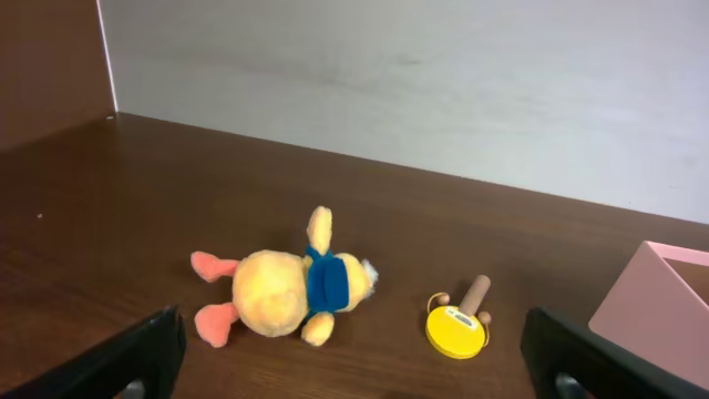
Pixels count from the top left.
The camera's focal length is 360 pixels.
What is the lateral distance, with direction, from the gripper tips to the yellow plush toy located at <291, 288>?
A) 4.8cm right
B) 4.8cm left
B)
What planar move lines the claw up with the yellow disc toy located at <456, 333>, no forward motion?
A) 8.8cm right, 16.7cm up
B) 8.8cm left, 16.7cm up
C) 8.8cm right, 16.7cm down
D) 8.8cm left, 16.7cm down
C)
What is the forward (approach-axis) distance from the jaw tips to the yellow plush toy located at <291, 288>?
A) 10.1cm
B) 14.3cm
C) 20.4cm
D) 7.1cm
B)
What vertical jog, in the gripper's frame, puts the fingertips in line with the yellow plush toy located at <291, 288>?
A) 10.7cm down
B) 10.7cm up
A)
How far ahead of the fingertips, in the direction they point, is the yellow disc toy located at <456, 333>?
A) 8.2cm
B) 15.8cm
B)
